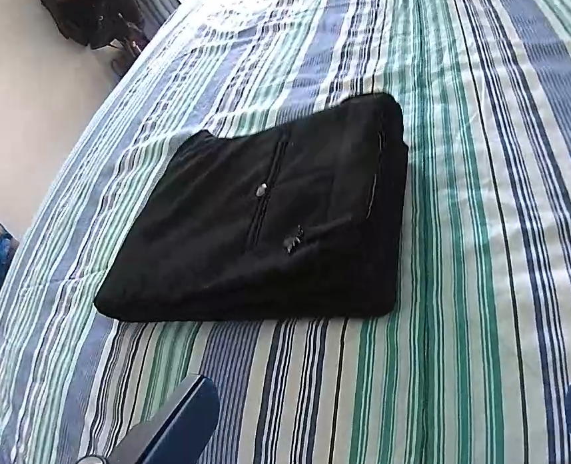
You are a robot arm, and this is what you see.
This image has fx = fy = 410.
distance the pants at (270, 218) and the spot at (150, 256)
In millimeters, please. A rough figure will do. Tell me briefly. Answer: 151 mm or so.
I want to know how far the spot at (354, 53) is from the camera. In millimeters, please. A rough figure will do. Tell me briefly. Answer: 550 mm or so.
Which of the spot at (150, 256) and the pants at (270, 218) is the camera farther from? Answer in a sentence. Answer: The spot at (150, 256), it's more distant.
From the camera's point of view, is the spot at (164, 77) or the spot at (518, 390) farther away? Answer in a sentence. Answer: The more distant is the spot at (164, 77).
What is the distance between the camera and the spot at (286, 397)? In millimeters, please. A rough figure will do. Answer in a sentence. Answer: I'd say 278 mm.
